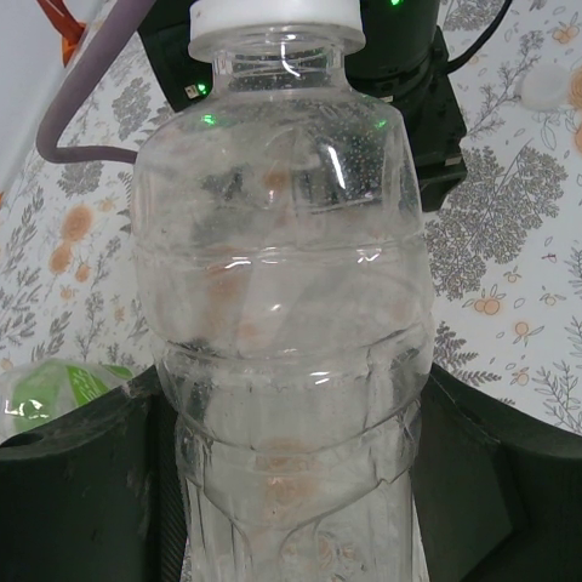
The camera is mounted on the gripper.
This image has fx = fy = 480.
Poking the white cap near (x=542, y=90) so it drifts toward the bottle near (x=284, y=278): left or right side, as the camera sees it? right
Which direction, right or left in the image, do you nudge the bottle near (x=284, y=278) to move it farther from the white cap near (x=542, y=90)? left
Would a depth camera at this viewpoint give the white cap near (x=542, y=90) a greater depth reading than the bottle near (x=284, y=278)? yes
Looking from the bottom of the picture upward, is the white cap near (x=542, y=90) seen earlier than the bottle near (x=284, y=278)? no
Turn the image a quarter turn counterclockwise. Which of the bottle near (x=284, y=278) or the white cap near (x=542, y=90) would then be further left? the white cap
